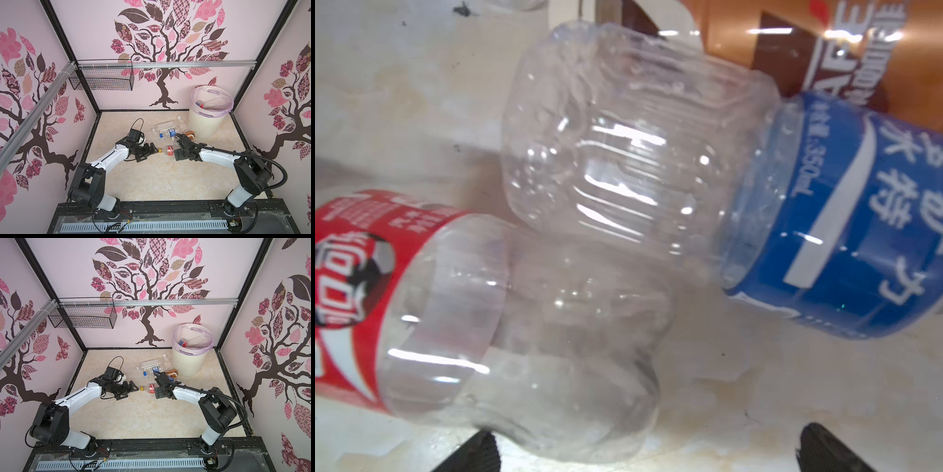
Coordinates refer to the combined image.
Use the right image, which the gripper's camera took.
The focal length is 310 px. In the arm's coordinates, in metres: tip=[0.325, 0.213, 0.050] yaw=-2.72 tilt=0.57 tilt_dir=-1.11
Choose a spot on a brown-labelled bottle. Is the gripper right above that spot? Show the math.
Brown-labelled bottle: at (866, 57)
Spot straight below the gripper: (646, 401)
Offset right in the image: about 0.063 m
Offset up in the image: about 0.104 m
Image right, in the arm's axes = (cos(yaw), sin(yaw)) = (cos(-2.72), sin(-2.72)) = (-0.912, -0.409)
Image up, in the arm's axes = (-sin(yaw), cos(yaw)) = (0.409, -0.912)
Move = offset right * image right + offset up * image up = 0.063 * (-0.912, -0.409) + 0.104 * (0.409, -0.912) = (-0.015, -0.121) m
Target = tip + move = (0.325, 0.213) + (-0.015, -0.121) = (0.310, 0.092) m
Length of the move = sqrt((-0.015)^2 + (-0.121)^2) = 0.122 m
Lined up (within 0.02 m)? 0.122 >= 0.02, so no
